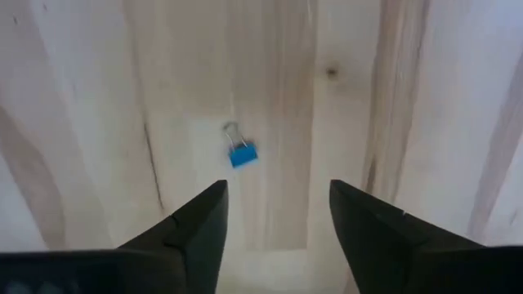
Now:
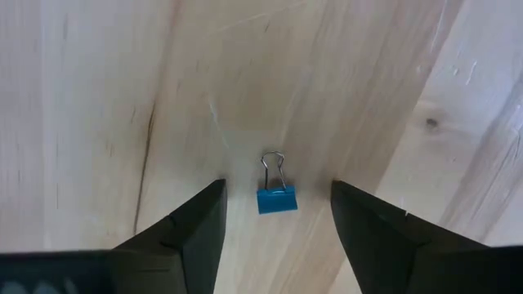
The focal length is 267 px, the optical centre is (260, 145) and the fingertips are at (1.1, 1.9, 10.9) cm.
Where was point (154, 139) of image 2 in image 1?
[153, 138]
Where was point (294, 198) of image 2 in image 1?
[252, 150]
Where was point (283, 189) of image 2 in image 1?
[244, 147]
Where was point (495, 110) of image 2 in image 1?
[373, 50]
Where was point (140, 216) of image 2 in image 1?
[161, 193]
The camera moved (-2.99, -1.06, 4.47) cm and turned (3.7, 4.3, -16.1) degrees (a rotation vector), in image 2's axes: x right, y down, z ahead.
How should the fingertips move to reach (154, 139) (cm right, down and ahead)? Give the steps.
Match in image 1: (153, 138)
Lens distortion: small, but there's too little parallax to triangulate reliably
Estimated depth ≈ 10.1 cm
Right of the camera = (x - centre x) * depth / focal length = (154 - 260) * 10.1 / 267 = -4.0 cm
Down from the camera = (y - centre y) * depth / focal length = (139 - 145) * 10.1 / 267 = -0.2 cm
From the fingertips = (right, down, depth) - fingertips = (-4.0, -0.2, 10.1) - (1.1, 1.9, 10.9) = (-5.1, -2.1, -0.8) cm
Between the fingers? no
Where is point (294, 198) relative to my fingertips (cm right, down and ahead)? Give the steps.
Match in image 1: (252, 150)
Lens distortion: small
With the camera's turn undone = (252, 150) rotated by (-3.7, -4.3, 16.1) degrees = (229, 162)
Shift in x = 229 - 294 = -65 px
Pixels from centre = 229 - 260 = -31 px
Depth = (focal length * move right - pixels from centre * move ahead) / shift = (267 * (-2.99) - (-31) * 4.47) / (-65) = (-798.33 - (-138.57)) / (-65) = -659.76 / (-65) = 10.2 cm
Right of the camera = (x - centre x) * depth / focal length = (294 - 260) * 10.2 / 267 = 1.3 cm
Down from the camera = (y - centre y) * depth / focal length = (198 - 145) * 10.2 / 267 = 2.0 cm
From the fingertips = (right, down, depth) - fingertips = (1.3, 2.0, 10.2) - (1.1, 1.9, 10.9) = (0.2, 0.1, -0.7) cm
Between the fingers? yes
